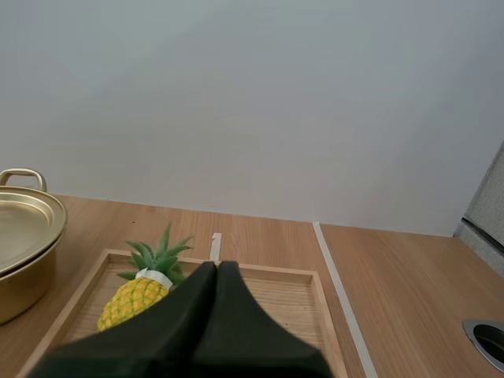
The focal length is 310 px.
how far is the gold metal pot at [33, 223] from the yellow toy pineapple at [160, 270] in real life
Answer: 5.6 inches.
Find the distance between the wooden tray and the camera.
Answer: 13.9 inches.
